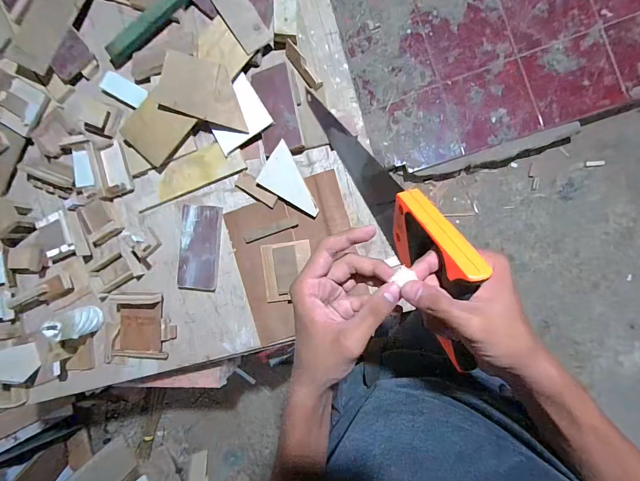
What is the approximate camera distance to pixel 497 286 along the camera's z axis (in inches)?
9.92

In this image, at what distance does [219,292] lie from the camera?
0.765m

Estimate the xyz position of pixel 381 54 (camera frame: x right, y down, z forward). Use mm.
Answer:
(252, -764, 1304)

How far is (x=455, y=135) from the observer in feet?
4.105

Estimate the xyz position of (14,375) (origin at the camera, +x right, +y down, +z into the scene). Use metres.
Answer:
(-0.800, 0.352, 0.850)

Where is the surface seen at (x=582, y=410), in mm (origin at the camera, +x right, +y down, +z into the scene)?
(212, 136, 252)

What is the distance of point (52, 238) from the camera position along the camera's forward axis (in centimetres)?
79.6

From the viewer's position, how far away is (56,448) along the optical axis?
1.550m

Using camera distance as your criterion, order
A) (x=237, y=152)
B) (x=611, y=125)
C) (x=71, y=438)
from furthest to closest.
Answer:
1. (x=71, y=438)
2. (x=611, y=125)
3. (x=237, y=152)

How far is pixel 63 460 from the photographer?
5.168 ft

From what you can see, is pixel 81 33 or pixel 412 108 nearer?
pixel 81 33

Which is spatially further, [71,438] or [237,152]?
[71,438]

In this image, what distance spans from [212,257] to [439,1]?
133.9 centimetres

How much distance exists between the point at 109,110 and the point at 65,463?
69.78 inches

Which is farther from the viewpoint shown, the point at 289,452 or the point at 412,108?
the point at 412,108

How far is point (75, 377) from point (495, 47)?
5.785 ft

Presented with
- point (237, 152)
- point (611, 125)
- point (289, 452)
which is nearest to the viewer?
point (289, 452)

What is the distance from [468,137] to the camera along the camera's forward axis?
1.251 m

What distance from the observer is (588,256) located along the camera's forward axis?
4.163ft

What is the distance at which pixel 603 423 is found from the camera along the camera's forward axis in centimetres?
25.3

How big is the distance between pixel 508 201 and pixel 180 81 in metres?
1.276

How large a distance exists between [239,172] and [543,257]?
1.265 meters

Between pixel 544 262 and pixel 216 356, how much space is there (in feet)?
4.284
